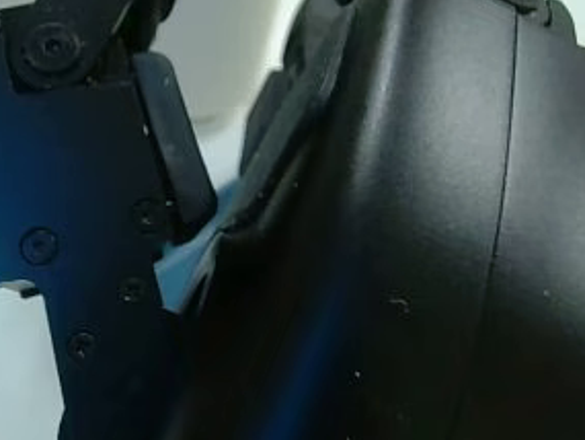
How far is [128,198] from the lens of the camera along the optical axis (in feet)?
0.240

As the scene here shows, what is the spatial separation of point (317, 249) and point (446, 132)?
19 millimetres

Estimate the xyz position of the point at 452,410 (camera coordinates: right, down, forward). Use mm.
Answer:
(14, 16, 60)

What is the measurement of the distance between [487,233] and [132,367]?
0.040 m

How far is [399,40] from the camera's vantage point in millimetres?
71

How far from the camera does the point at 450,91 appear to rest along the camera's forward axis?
0.070 m

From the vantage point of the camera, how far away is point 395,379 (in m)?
0.059

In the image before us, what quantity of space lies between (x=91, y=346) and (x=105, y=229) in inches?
0.52

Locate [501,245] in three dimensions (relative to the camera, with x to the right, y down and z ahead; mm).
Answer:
(20, 2, 65)

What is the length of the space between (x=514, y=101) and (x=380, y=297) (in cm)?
2.9

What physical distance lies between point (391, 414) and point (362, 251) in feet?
0.046

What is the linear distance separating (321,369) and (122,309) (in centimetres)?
2.5

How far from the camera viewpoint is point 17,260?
0.070m

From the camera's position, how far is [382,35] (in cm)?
7.1

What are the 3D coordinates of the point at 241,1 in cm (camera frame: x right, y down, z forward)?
(-1.8, -8.2, 22.4)

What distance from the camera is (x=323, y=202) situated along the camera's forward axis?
64mm

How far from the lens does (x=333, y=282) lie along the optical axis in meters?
0.060

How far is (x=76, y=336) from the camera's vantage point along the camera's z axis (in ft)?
0.231
